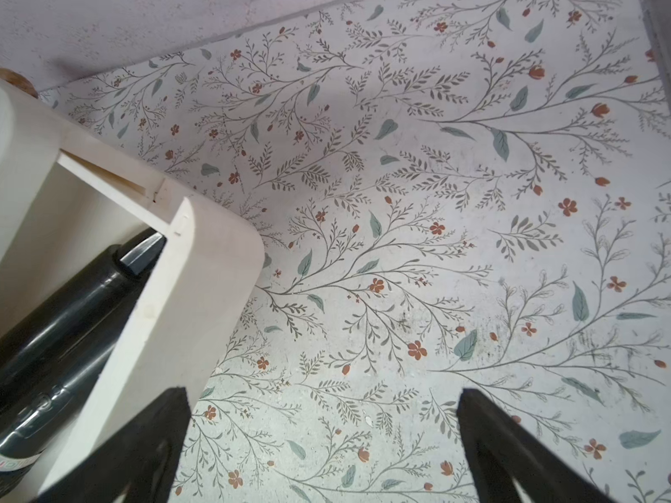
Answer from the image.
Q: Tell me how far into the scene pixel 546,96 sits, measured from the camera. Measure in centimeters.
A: ~32.2 centimeters.
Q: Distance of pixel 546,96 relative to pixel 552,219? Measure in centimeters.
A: ~13.3 centimeters.
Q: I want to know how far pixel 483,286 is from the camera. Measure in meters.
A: ~0.305 meters.
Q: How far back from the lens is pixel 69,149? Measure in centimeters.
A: ~15.7 centimeters.
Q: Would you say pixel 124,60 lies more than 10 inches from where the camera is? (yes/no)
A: Yes.
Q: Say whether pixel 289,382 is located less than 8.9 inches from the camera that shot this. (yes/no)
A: No.
